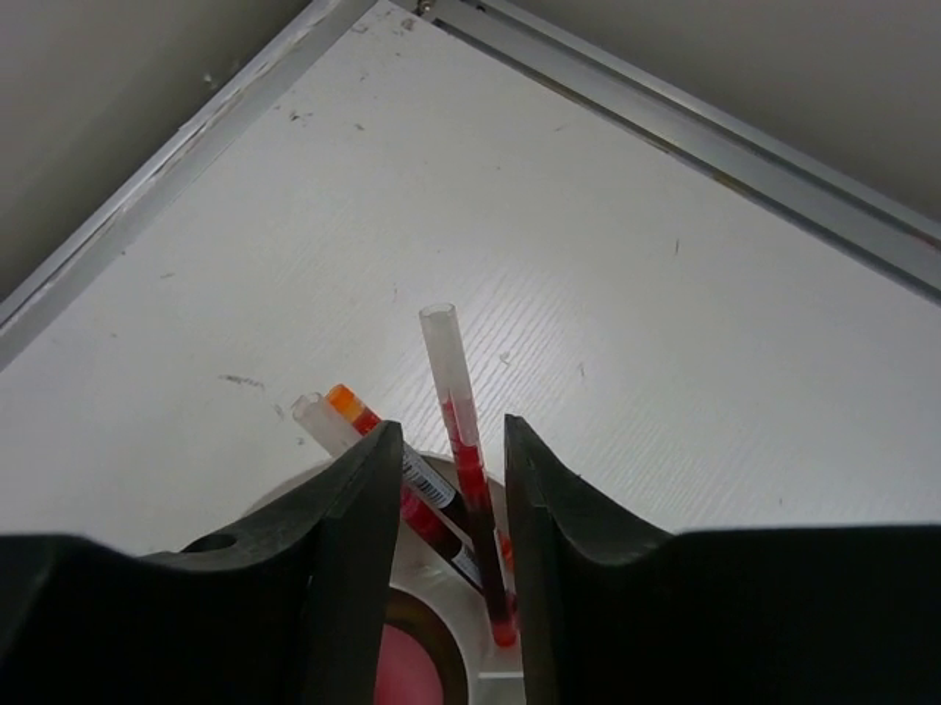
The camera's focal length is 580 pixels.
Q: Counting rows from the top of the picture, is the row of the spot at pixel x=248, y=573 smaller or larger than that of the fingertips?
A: The row number is larger for the spot at pixel x=248, y=573.
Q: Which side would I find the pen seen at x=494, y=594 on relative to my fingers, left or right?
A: I'm going with right.
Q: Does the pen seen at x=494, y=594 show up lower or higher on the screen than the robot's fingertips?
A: The pen seen at x=494, y=594 is lower in the picture.
